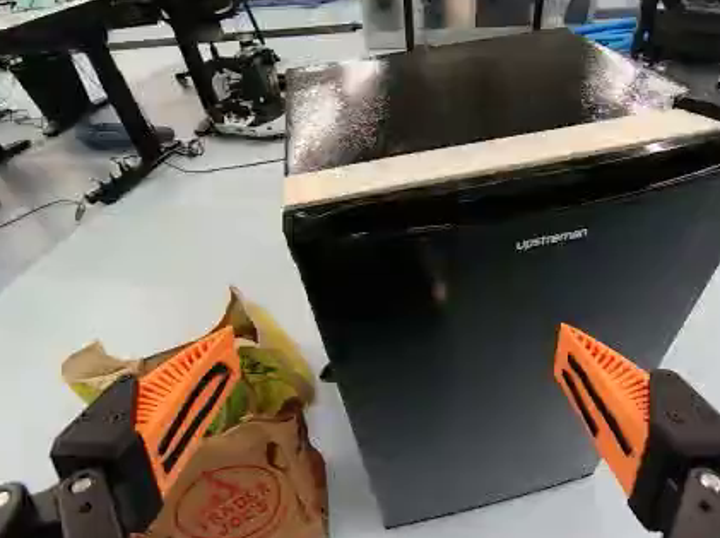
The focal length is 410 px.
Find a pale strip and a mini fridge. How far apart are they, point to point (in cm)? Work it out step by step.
Pale strip: at (510, 154), depth ≈ 36.6 cm
Mini fridge: at (491, 190), depth ≈ 33.8 cm
Difference in the image plane ≈ 4.3 cm
Depth difference = 36.6 − 33.8 = 2.8 cm
Total distance = √(difference in the image plane² + depth difference²) = √(4.3² + 2.8²) = 5.1 cm
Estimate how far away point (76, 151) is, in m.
2.34
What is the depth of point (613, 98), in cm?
44.0
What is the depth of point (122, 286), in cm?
142.9
